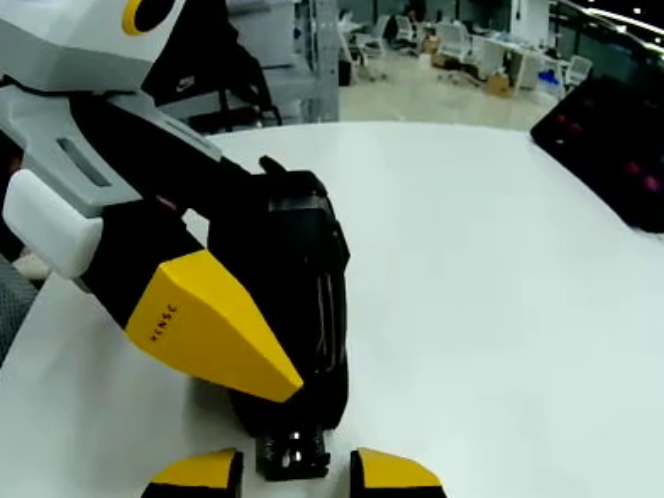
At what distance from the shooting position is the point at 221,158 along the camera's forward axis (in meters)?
0.169

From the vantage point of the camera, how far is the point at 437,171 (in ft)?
1.063

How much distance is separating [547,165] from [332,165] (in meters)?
0.258

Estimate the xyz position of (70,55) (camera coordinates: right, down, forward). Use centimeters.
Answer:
(-7.8, -6.2, 7.7)

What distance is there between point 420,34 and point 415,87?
184.3 centimetres

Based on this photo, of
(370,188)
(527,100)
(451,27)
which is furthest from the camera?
(451,27)

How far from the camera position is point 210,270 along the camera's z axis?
0.293 ft

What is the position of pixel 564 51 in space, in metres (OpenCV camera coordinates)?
(3.393, -2.850, 3.754)

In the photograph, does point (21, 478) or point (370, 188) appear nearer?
point (21, 478)

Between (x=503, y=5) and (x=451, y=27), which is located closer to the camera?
(x=451, y=27)

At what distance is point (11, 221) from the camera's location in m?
0.067

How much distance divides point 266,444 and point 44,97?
149 mm

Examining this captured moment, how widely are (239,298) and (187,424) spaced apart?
0.087 meters

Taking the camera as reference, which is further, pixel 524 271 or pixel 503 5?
pixel 503 5

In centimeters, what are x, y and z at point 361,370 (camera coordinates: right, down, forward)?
(1.5, 5.6, 16.1)

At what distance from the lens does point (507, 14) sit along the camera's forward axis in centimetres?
420.5

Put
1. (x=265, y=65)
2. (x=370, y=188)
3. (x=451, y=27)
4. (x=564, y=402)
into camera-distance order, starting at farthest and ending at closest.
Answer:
(x=451, y=27)
(x=265, y=65)
(x=370, y=188)
(x=564, y=402)

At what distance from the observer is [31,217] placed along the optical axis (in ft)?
0.225

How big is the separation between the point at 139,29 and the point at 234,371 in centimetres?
12.0

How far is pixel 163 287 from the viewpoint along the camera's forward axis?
3.06 inches

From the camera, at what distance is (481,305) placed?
19.3 centimetres

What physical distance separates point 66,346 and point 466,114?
3.021 metres

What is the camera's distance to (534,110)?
9.866 feet
